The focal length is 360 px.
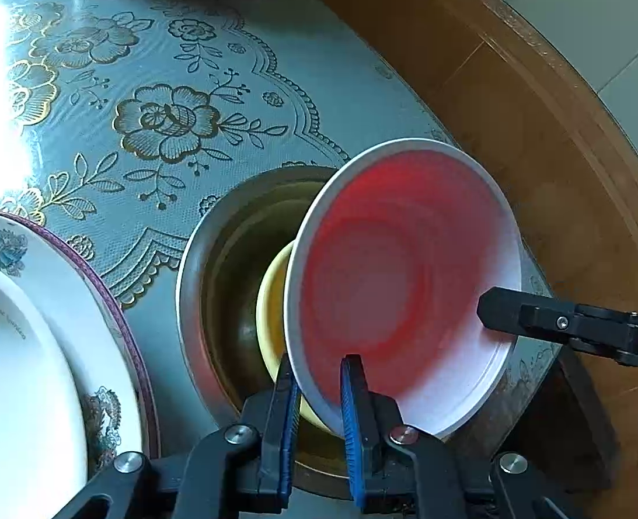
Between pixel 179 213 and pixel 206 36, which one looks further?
pixel 206 36

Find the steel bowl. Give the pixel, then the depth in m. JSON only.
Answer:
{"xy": [217, 283], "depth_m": 0.154}

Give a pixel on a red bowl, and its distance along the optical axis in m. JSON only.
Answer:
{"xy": [404, 289], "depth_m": 0.165}

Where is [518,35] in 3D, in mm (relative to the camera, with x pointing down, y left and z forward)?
(-662, -586, 783)

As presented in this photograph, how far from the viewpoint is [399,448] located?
0.07 meters

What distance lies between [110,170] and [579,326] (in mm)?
271

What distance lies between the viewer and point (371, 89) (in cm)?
39.9

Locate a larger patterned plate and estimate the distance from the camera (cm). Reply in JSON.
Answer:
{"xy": [118, 324], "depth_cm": 13.4}

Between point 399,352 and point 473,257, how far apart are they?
0.184 ft

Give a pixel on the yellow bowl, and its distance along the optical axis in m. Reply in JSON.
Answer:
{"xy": [271, 307], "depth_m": 0.149}

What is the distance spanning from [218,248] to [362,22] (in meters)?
1.38

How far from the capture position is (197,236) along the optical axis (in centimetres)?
15.2

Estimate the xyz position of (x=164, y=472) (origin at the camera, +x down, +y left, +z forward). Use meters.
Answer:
(0.047, 0.035, 0.065)

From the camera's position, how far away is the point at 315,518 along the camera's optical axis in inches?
6.29

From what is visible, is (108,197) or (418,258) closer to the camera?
(418,258)

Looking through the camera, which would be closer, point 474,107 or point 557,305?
point 557,305

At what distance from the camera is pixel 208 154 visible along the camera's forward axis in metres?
0.25

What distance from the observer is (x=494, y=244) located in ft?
0.48

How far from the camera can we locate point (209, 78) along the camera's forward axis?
287mm

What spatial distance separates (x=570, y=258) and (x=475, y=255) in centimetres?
99.8

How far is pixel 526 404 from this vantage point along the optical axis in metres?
0.27
